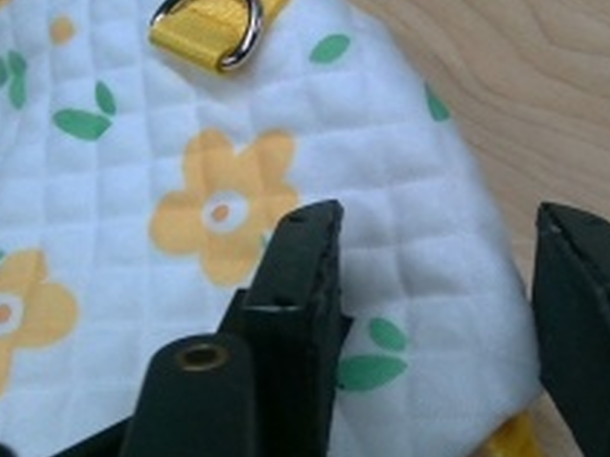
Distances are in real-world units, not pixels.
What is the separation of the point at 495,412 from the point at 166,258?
2.44 inches

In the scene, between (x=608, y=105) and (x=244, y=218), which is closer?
(x=244, y=218)

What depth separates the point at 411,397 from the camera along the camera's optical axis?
9.0 centimetres

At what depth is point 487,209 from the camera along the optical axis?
0.09 metres

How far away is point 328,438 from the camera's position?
78 millimetres

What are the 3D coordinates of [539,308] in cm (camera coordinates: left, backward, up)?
(-3.4, -8.8, -1.2)

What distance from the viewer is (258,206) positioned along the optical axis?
0.11m

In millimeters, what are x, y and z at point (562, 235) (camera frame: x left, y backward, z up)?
(-36, -84, -1)

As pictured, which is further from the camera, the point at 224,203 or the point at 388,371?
the point at 224,203

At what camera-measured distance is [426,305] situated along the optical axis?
0.315ft

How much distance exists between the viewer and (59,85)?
133mm

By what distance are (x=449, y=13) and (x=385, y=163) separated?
0.10 meters

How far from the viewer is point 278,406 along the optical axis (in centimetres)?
7.3

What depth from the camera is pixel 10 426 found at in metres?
0.09

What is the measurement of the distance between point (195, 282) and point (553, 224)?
5.7 centimetres

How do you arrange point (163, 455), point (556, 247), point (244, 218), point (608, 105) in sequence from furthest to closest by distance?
point (608, 105) → point (244, 218) → point (556, 247) → point (163, 455)

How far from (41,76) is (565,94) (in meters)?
0.12

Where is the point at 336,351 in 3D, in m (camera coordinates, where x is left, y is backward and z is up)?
(-0.004, -0.082, -0.016)

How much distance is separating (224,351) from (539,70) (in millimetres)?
131

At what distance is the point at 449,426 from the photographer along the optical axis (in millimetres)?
88

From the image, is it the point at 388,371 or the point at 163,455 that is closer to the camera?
the point at 163,455

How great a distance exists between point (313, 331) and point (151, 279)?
0.169ft

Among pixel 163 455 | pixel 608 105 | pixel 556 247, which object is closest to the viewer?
pixel 163 455
